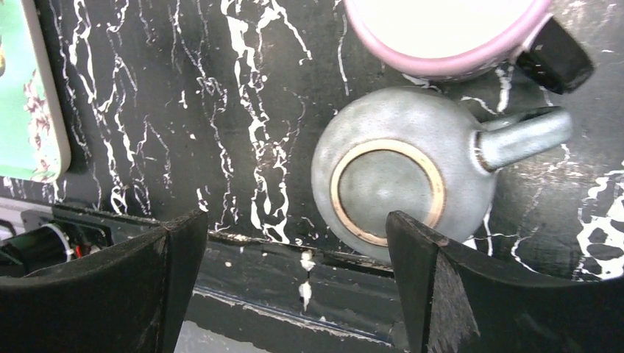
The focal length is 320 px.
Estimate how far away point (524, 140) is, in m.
0.14
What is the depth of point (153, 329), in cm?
9.9
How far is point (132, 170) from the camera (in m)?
0.35
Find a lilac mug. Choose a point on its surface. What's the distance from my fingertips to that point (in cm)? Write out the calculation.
Where the fingertips would meet: at (295, 217), depth ≈ 14.9 cm
Lilac mug: at (443, 40), depth ≈ 12.3 cm
Ahead = object depth - fingertip depth = 12.3 - 14.9 = -2.6 cm
Right of the fingertips ≈ 5.9 cm
Down from the fingertips ≈ -7.2 cm
Straight-line distance = √(ahead² + right² + down²) = √((-2.6)² + 5.9² + (-7.2)²) = 9.7 cm
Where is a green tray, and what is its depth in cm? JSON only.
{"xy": [35, 156], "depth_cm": 41.9}
